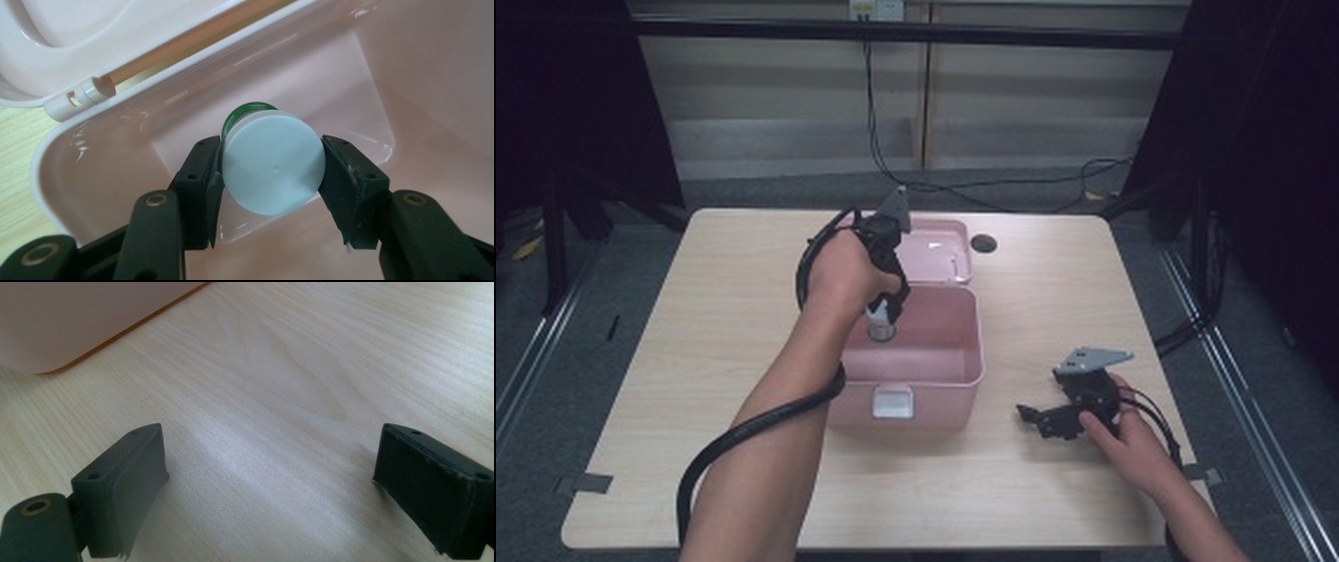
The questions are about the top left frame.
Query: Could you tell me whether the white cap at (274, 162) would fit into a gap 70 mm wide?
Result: Yes
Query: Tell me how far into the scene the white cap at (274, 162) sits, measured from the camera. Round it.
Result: 0.09 m
